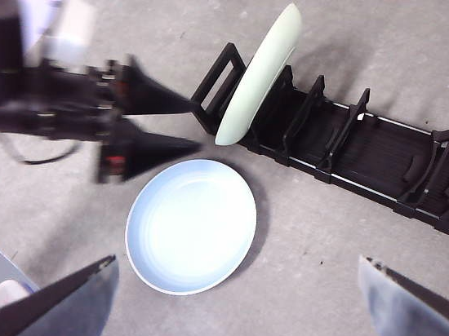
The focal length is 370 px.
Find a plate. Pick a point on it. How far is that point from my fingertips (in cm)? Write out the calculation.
Where the fingertips would meet: pixel (246, 265), depth ~ 13.4 cm
Plate: pixel (192, 224), depth ~ 54.6 cm
Ahead = object depth - fingertip depth = 54.6 - 13.4 = 41.2 cm
Right of the fingertips ~ -8.1 cm
Down from the fingertips ~ 1.9 cm
Total distance = sqrt(ahead**2 + right**2 + down**2) = sqrt(41.2**2 + (-8.1)**2 + 1.9**2) = 42.0 cm
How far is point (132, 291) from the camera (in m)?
0.53
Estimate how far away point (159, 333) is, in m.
0.50
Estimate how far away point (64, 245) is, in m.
0.59
